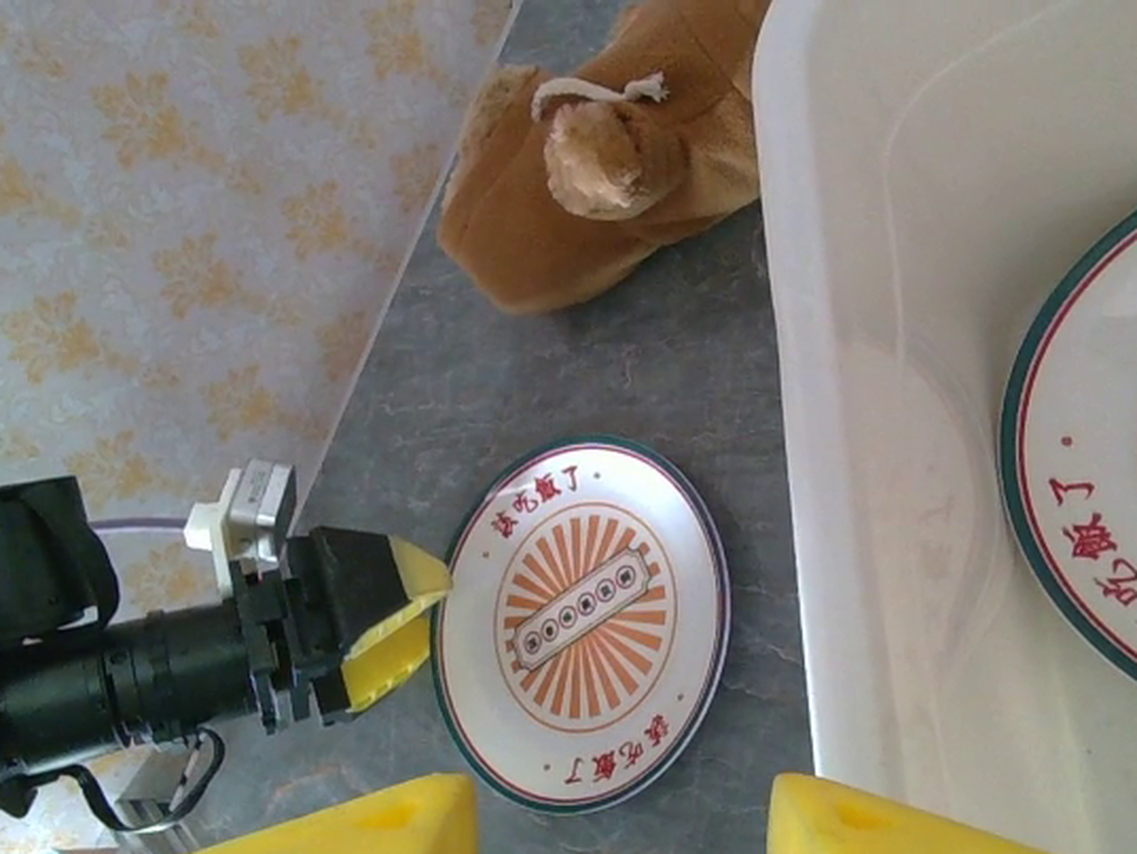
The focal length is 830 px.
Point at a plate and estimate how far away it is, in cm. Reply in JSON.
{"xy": [583, 619], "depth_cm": 40.6}
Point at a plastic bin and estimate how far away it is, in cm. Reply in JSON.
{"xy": [955, 147], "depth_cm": 23.7}
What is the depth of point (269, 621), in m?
0.331
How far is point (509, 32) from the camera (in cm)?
56.8
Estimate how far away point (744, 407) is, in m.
0.387
